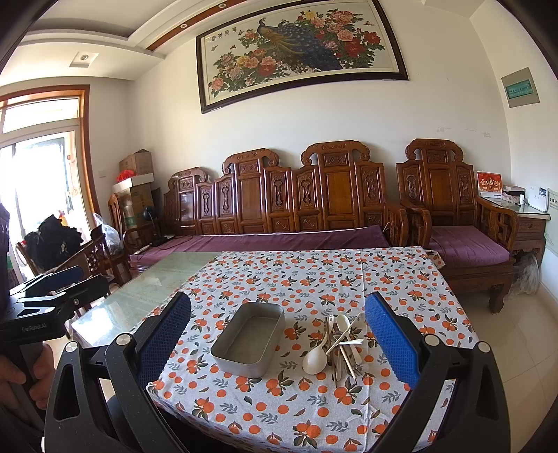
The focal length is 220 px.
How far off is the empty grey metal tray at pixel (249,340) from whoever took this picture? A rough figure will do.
0.5 metres.
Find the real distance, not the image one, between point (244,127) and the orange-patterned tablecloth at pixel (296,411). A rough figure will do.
1.9 metres.
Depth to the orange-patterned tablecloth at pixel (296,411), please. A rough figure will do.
0.3 metres.
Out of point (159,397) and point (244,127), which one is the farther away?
Point (244,127).
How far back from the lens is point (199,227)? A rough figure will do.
1.9 metres.
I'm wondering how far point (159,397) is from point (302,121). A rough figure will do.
1.8 metres.
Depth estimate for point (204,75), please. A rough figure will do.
1.5 metres.
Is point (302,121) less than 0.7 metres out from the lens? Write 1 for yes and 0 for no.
0
